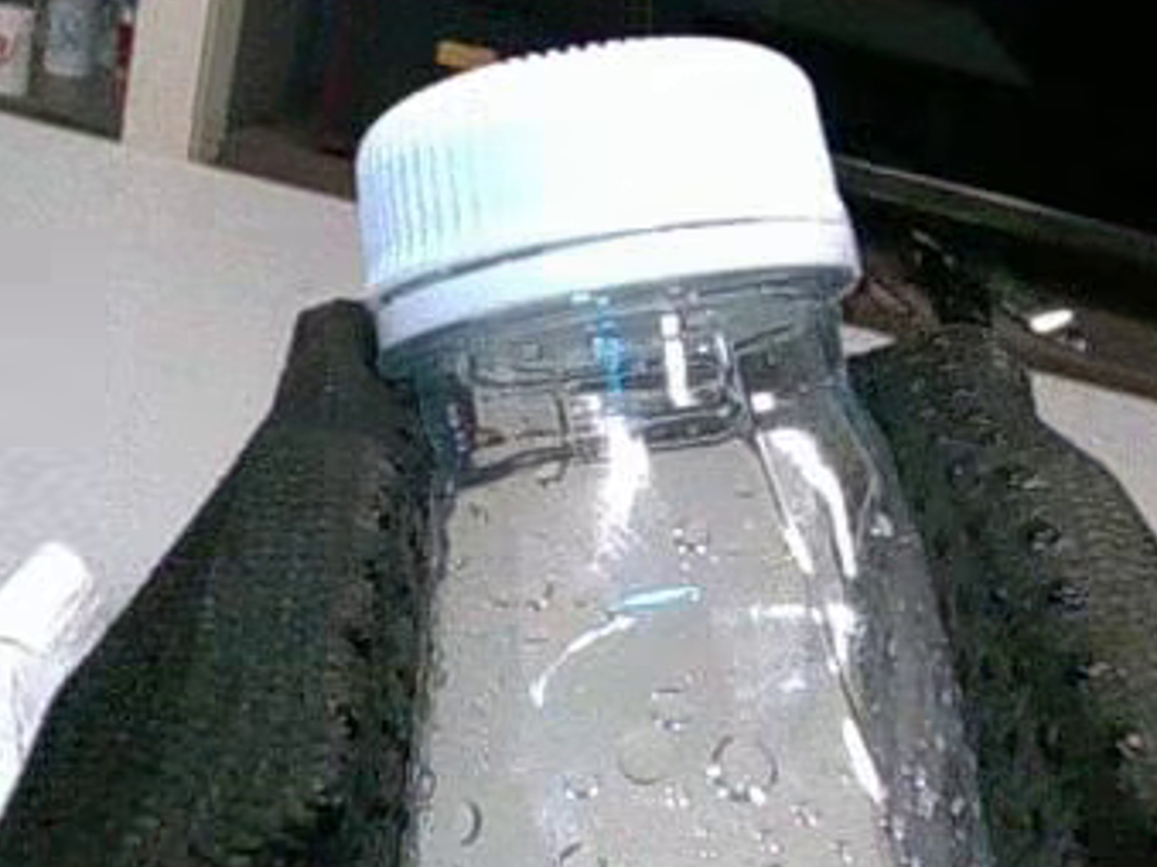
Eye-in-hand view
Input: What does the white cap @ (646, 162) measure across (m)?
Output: approximately 0.014 meters
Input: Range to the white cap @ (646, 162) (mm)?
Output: approximately 81 millimeters
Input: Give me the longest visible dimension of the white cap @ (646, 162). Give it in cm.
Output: approximately 3.0 centimeters
